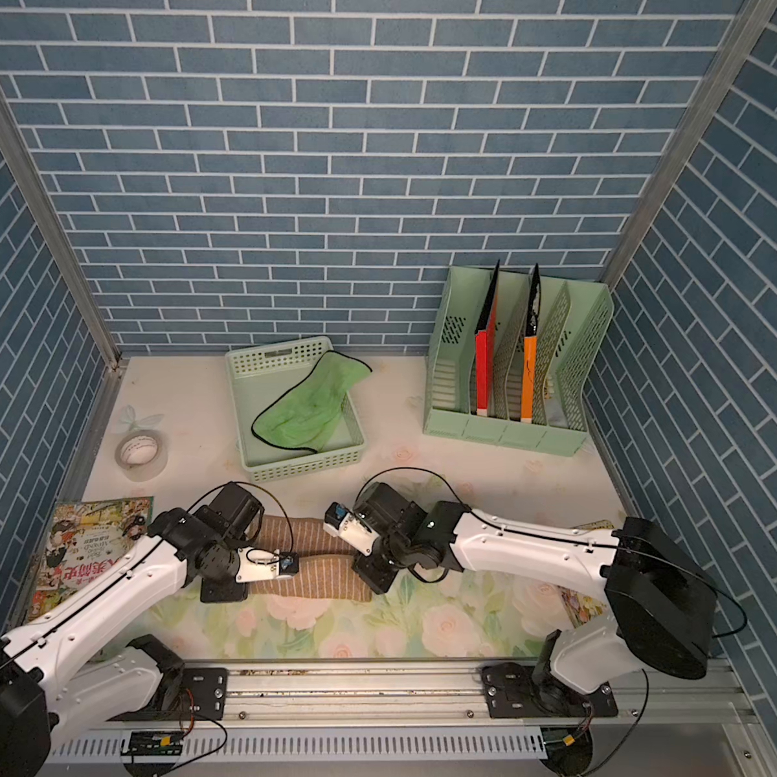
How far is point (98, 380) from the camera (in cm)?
122.9
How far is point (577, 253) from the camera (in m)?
1.046
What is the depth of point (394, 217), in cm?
96.9
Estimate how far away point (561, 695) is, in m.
0.649
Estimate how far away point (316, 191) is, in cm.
93.2
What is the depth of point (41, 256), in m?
0.972
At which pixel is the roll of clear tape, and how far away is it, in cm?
(140, 455), 102.5 cm
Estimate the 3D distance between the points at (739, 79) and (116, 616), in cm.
118.2
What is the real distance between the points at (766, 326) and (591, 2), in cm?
55.1
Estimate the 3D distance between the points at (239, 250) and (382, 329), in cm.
41.0
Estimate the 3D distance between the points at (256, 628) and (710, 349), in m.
0.911
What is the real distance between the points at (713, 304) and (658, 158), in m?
0.306
